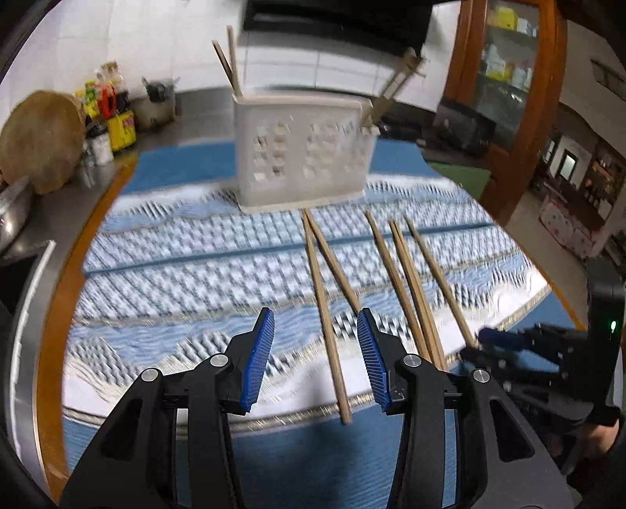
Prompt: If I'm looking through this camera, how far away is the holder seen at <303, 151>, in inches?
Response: 10.6

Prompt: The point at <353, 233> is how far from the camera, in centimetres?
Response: 29.5

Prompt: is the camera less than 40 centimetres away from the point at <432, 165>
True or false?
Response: False.

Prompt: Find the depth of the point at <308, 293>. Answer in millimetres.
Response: 224

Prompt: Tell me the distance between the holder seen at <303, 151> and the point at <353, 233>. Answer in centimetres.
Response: 11.8

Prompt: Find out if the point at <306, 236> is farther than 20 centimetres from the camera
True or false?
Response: True.

